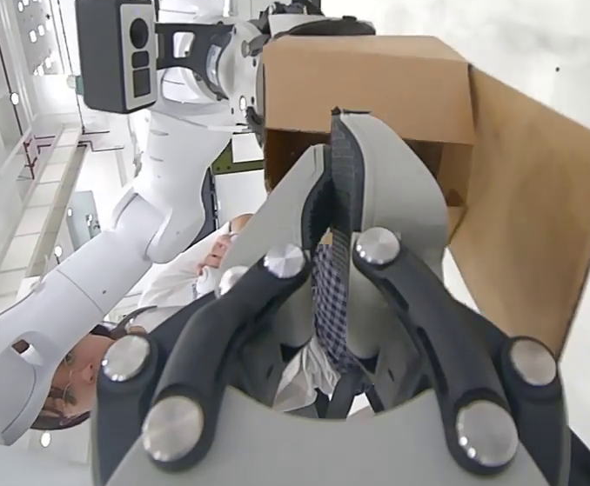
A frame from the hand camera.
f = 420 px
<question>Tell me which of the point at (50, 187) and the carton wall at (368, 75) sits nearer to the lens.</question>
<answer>The carton wall at (368, 75) is nearer the lens.</answer>
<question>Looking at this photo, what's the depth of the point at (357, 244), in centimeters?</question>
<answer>Roughly 8.8 cm.</answer>
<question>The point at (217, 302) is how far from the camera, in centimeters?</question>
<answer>8.3 cm, roughly.</answer>
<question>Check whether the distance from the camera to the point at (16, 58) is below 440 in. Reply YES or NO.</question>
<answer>YES</answer>
